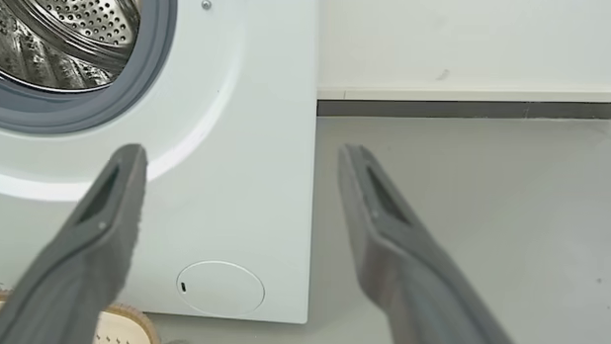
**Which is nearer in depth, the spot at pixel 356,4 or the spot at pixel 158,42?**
The spot at pixel 158,42.

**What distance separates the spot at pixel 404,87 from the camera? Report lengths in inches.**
~44.1 inches.

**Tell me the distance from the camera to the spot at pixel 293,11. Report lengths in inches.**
~16.3 inches.

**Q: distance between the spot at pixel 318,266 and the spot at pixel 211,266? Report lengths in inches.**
~9.2 inches.

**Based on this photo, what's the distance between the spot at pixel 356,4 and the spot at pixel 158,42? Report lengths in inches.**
~25.6 inches.

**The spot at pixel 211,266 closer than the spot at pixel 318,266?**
Yes.

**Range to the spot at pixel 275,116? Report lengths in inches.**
~18.8 inches.

